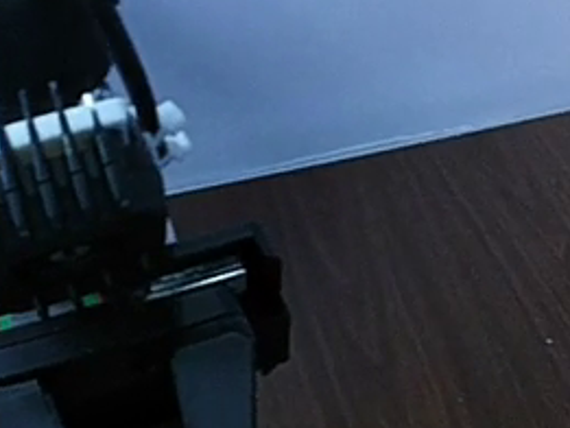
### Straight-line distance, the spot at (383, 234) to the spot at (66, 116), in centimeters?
57.3

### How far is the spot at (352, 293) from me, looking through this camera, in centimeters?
62.6

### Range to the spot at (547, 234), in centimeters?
64.6

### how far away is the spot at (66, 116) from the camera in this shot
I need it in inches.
4.5

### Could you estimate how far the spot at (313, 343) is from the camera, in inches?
23.3

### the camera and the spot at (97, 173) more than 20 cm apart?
no

